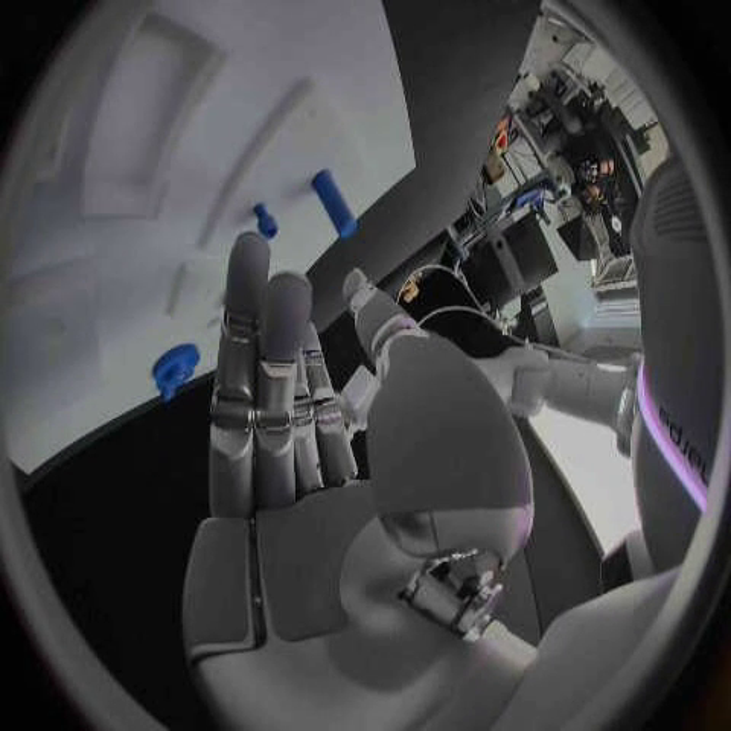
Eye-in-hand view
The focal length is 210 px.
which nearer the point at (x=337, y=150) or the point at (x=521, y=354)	the point at (x=337, y=150)
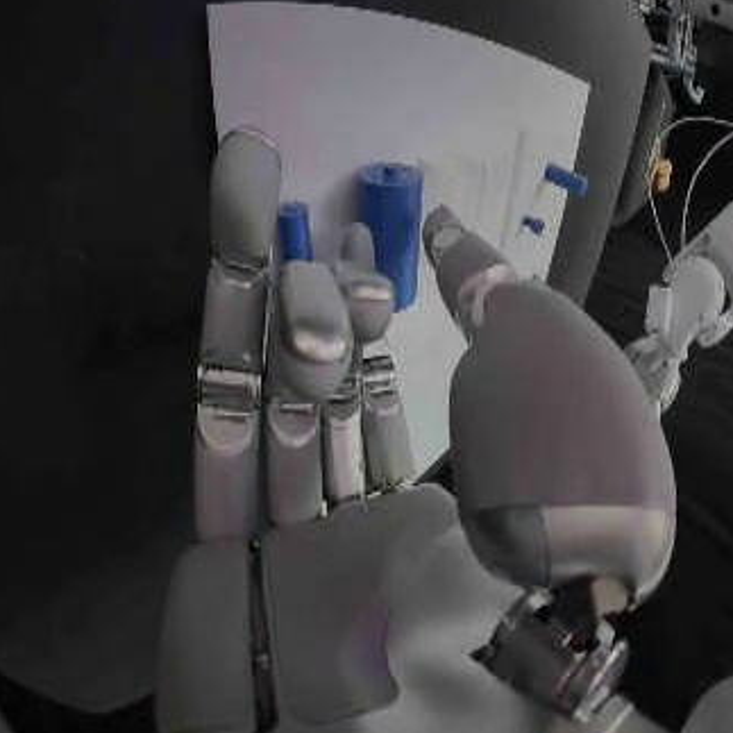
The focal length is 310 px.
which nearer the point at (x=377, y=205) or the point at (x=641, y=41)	the point at (x=377, y=205)
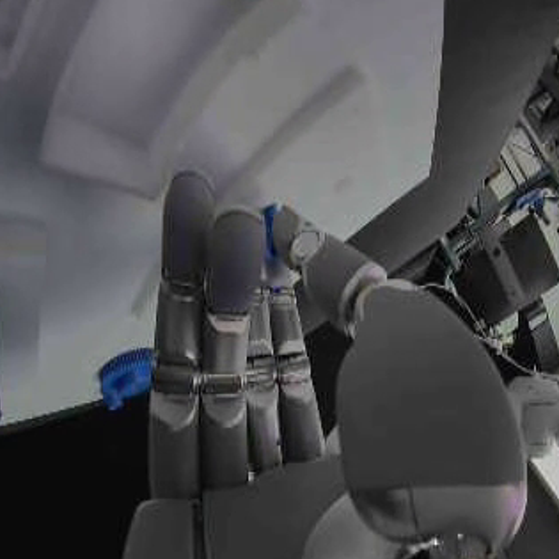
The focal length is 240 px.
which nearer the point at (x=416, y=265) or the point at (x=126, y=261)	the point at (x=126, y=261)
